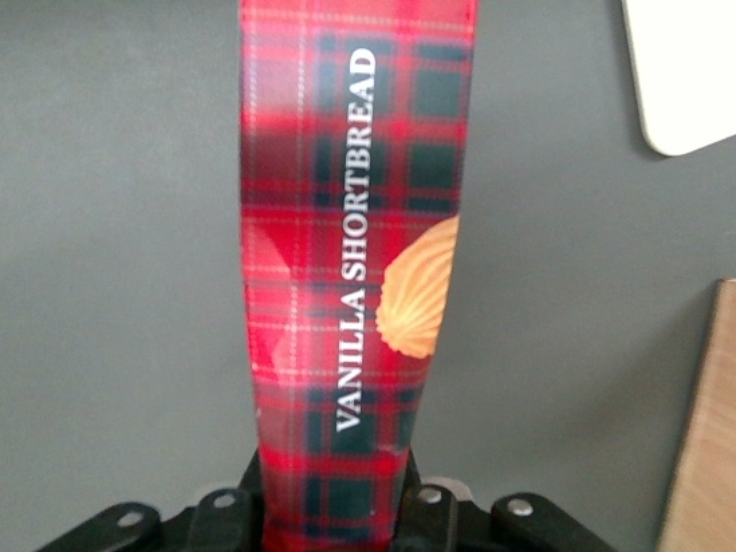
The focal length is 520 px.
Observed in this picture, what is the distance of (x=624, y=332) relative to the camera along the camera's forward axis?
0.532 meters

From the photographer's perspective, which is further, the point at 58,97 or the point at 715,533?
the point at 715,533

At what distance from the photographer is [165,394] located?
1.510 ft

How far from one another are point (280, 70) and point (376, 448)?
7.1 centimetres

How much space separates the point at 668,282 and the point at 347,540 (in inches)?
20.69

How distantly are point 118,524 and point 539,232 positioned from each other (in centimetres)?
44.5

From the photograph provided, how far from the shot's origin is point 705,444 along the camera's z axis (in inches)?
21.51

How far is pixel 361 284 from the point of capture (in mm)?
96

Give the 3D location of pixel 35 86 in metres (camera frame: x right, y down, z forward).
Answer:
(-0.244, -0.139, 0.382)

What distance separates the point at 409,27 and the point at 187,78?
1.185ft

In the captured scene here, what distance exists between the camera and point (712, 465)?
538mm

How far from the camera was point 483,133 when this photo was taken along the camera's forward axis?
0.451 metres

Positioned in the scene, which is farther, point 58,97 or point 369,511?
point 58,97

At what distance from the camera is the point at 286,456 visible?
10.2 cm

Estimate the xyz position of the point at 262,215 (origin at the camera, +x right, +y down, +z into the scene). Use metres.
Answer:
(-0.019, -0.011, 0.091)

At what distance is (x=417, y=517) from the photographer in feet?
0.350

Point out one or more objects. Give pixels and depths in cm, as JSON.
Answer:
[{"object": "plaid box", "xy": [346, 263], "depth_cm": 9.5}]

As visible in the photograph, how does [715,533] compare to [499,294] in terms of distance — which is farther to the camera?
[715,533]
